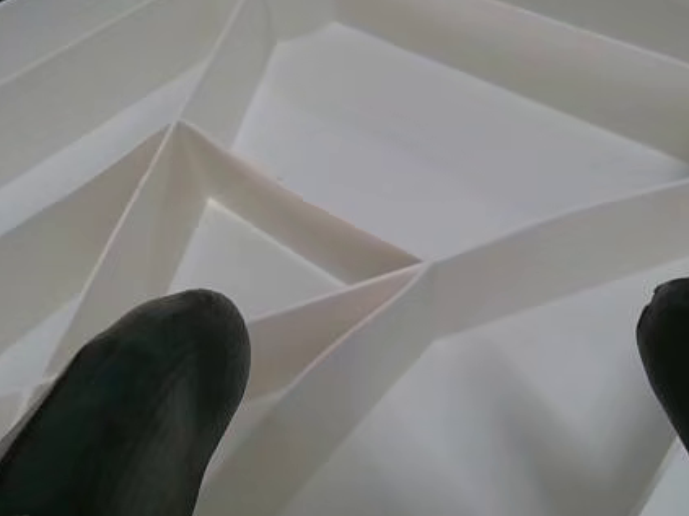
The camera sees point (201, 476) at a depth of 8.3 cm.
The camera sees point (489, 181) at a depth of 20.1 cm.
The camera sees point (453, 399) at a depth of 15.9 cm.
